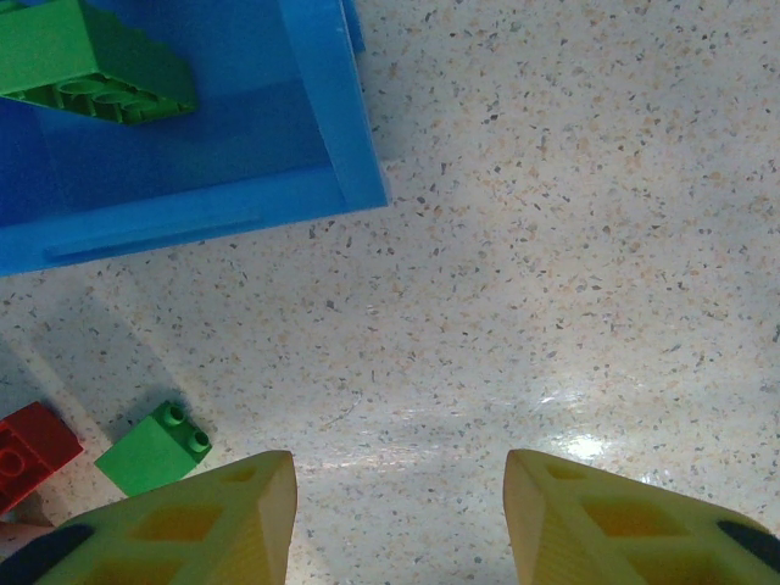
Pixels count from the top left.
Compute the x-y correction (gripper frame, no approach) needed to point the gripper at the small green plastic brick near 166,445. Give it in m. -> 0.101 m to the left, 0.078 m down.
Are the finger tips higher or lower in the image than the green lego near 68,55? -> Lower.
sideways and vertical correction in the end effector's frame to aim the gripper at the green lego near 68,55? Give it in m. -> 0.089 m to the left, 0.074 m up.
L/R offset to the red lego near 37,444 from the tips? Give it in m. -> 0.157 m to the left.
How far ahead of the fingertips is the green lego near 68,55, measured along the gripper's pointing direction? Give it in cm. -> Roughly 7.5 cm.
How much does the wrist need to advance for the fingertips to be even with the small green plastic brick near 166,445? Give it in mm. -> Roughly 89 mm.
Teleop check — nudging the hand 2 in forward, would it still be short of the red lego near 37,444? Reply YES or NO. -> YES.
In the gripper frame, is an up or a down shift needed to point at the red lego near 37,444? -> Down.
